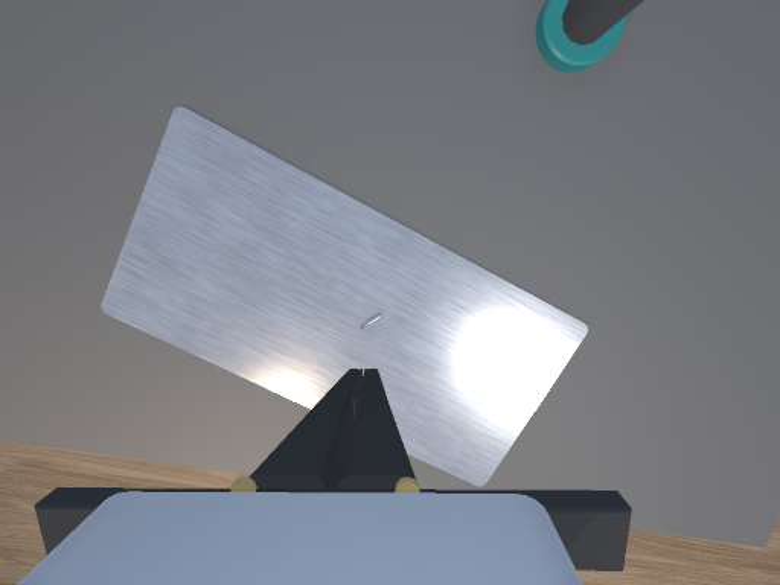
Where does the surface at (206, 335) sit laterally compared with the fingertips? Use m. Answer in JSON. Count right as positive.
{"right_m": -0.240}
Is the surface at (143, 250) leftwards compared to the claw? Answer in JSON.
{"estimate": true}
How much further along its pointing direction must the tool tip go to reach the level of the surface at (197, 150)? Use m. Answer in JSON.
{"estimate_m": 0.298}
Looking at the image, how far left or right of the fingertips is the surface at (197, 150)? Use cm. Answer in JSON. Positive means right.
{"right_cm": -22.6}
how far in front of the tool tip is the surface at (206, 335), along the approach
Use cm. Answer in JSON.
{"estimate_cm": 29.9}
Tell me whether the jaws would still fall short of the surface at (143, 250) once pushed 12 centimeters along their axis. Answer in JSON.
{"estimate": true}
